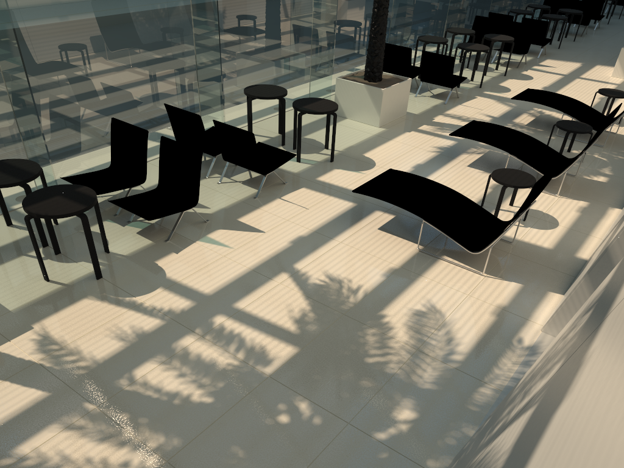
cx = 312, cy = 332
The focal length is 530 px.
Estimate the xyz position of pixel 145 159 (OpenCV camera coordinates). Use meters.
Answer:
(-2.06, -2.15, 6.59)

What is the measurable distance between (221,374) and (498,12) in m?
15.5

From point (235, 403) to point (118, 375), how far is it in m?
1.05

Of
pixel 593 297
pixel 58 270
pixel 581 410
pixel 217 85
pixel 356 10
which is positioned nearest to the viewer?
pixel 581 410

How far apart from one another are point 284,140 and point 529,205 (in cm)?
418

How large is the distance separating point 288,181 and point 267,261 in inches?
84.2

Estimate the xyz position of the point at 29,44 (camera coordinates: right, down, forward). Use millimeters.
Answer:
(-3150, -3213, 5926)

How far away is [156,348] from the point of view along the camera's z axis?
4.75 metres

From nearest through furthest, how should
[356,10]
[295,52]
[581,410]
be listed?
1. [581,410]
2. [295,52]
3. [356,10]

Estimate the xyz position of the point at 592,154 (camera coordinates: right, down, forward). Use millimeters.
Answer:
(4732, -3008, 8960)

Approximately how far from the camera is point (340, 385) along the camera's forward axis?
4503 mm

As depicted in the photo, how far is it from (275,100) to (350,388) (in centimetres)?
696

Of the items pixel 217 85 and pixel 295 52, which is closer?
pixel 217 85

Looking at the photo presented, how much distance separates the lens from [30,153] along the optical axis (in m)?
6.32

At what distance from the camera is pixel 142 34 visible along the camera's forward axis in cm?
696

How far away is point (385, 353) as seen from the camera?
485 cm

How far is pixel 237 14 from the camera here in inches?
318

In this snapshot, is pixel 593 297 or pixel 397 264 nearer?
pixel 593 297

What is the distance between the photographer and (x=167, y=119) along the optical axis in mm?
7838

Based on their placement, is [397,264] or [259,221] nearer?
[397,264]

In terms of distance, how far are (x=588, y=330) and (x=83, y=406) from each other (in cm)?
367

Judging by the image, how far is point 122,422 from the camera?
4087 millimetres

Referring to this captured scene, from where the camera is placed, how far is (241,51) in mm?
8441
